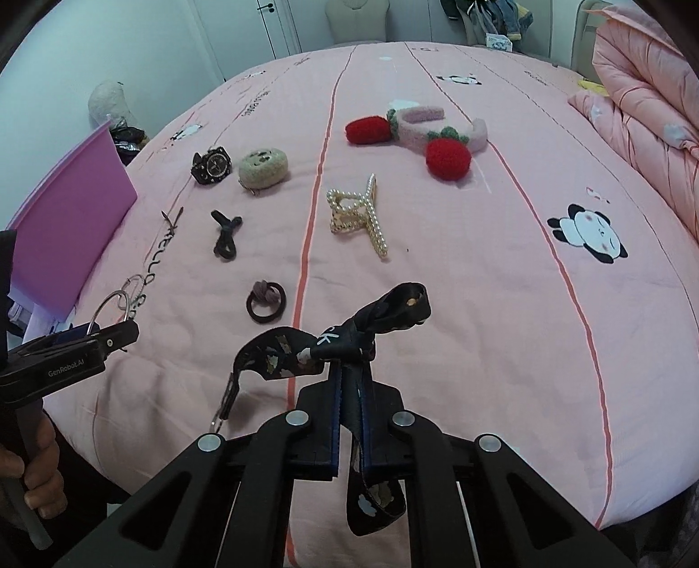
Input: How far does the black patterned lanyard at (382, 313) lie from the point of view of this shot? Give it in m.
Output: About 0.105 m.
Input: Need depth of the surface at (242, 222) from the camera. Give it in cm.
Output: About 31.2 cm.
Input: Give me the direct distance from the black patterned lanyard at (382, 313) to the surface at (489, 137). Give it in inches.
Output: About 16.2 in.
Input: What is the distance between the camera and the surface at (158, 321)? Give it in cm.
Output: About 24.5 cm.
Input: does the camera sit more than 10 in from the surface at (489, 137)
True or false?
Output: True.
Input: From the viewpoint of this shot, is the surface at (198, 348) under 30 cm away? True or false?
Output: True.
